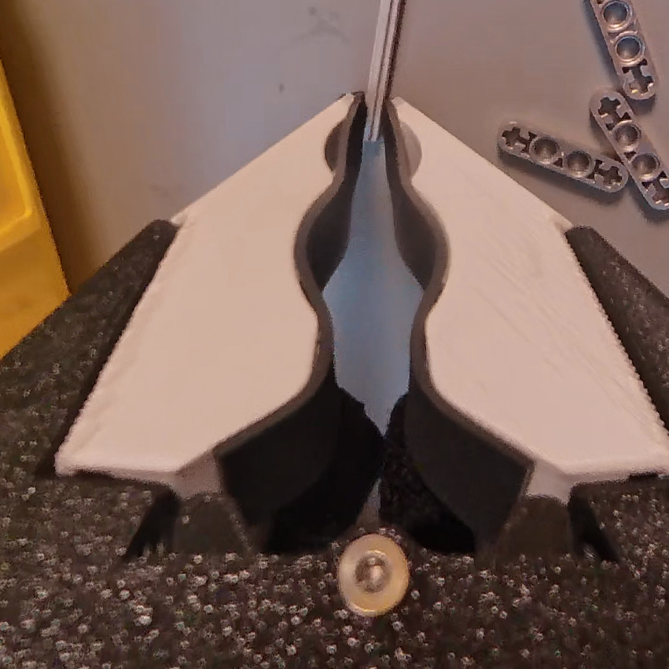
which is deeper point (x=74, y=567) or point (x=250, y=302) point (x=250, y=302)
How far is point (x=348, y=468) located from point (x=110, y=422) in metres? 0.132 m
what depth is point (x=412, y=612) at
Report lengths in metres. 0.057 m
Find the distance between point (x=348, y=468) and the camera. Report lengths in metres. 0.201 m
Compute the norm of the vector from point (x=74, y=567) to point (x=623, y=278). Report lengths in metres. 0.071 m
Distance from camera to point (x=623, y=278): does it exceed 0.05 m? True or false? true
